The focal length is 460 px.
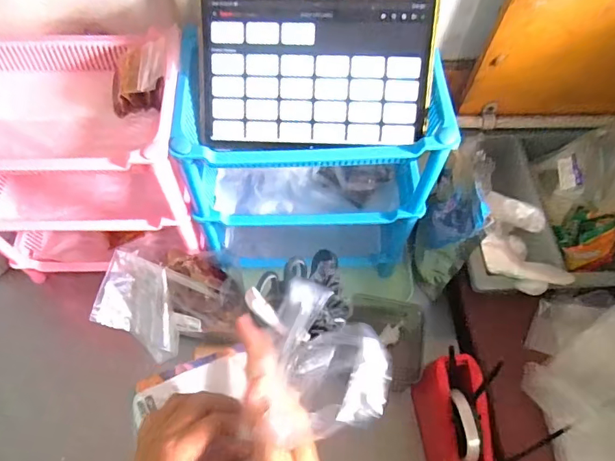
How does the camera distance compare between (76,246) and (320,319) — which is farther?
(76,246)

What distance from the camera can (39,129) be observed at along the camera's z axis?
550mm

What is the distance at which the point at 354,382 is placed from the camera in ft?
1.022

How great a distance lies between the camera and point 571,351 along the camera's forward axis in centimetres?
69.4

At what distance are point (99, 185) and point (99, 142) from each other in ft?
0.497

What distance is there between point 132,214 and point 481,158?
536 mm

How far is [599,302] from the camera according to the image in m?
0.694

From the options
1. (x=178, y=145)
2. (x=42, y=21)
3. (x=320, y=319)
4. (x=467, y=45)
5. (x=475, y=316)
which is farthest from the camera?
(x=475, y=316)

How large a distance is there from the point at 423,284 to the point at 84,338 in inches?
21.60

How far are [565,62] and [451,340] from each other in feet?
1.451

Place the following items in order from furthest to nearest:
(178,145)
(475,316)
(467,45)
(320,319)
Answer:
1. (475,316)
2. (467,45)
3. (320,319)
4. (178,145)

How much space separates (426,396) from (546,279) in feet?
0.757

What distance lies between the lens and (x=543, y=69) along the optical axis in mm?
697

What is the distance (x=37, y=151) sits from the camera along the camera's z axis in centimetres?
53.8

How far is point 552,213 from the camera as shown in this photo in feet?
2.489

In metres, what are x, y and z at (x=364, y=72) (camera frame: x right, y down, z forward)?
(0.062, -0.173, 0.514)

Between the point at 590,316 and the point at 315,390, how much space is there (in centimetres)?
52.8

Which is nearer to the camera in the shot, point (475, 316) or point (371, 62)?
point (371, 62)

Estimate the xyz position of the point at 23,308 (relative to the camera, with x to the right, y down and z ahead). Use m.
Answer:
(-0.472, 0.130, 0.752)

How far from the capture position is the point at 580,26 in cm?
63.9

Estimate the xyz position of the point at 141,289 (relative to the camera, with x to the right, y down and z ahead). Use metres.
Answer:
(-0.231, 0.082, 0.637)

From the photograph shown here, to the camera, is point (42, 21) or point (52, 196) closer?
point (42, 21)

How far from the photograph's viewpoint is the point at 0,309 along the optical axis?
757mm
